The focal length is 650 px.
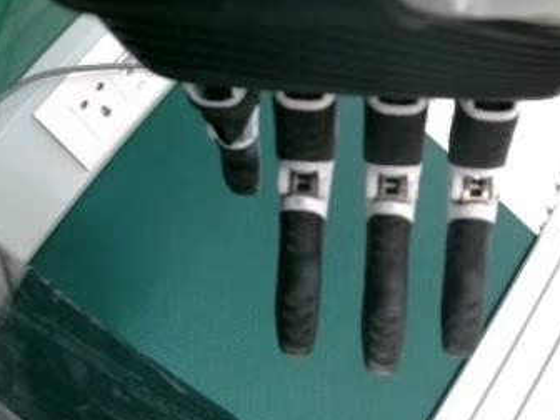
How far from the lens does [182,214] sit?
2.229 feet

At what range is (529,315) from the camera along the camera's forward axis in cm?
74.0

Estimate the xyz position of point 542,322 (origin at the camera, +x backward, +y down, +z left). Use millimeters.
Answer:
(-741, 138, -319)

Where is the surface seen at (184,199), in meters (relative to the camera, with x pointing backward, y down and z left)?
(-0.682, -0.012, 0.101)

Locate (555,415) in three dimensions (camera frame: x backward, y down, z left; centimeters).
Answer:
(-71.7, 25.2, -33.3)

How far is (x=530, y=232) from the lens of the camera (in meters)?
0.771

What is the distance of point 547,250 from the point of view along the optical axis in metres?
0.765

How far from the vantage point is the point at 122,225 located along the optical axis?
26.07 inches

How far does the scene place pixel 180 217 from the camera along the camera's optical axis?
0.678 metres

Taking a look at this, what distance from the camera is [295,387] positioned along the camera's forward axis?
2.219ft

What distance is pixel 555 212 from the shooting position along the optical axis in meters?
0.779

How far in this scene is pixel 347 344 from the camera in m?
0.698
